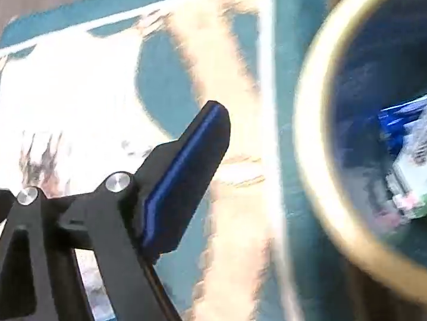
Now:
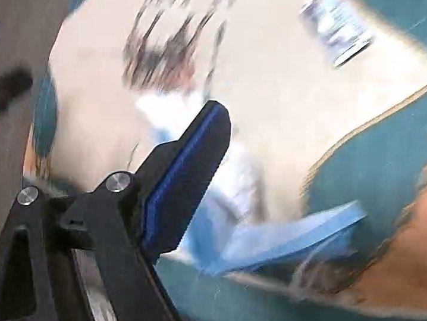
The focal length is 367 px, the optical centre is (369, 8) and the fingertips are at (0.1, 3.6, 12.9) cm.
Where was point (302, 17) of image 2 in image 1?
[114, 131]
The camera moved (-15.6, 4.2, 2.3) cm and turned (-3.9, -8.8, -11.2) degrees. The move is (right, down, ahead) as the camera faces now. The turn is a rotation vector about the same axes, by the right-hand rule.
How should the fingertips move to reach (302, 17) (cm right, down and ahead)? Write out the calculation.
Match in image 1: (114, 131)
Lens distortion: too large to triangulate
Depth ≈ 27.9 cm
Right of the camera = (x − centre x) × depth / focal length = (302 − 369) × 27.9 / 367 = -5.1 cm
Down from the camera = (y − centre y) × depth / focal length = (17 − 8) × 27.9 / 367 = 0.7 cm
From the fingertips = (right, down, depth) − fingertips = (-5.1, 0.7, 27.9) − (0.1, 3.6, 12.9) = (-5.2, -2.9, 15.0) cm
Would closing now pinch that exact spot? no
